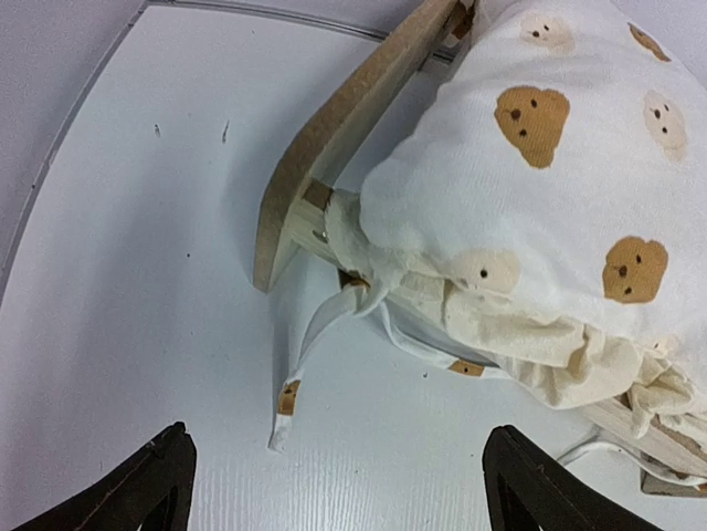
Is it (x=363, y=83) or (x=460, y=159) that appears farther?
(x=363, y=83)

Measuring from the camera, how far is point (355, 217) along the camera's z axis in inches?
6.13

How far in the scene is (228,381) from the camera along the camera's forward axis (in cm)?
24.1

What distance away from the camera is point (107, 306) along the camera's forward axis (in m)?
0.235

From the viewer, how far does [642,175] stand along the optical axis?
0.453 feet

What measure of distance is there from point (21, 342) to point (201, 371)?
14.9 cm

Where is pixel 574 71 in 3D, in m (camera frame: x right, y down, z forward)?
(0.117, -0.095, 0.149)

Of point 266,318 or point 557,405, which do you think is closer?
point 557,405

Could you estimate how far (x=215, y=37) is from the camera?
0.348m

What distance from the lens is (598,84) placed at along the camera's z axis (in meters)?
0.145

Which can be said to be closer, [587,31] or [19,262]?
[587,31]

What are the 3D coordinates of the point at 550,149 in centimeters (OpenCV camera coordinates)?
(8.8, -4.6, 13.8)

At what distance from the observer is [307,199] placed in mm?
163

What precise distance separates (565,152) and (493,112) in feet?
0.118

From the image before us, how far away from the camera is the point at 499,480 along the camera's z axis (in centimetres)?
8.0

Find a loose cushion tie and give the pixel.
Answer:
[293, 387]

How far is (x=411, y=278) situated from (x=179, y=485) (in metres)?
0.117

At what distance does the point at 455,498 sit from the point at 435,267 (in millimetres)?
218
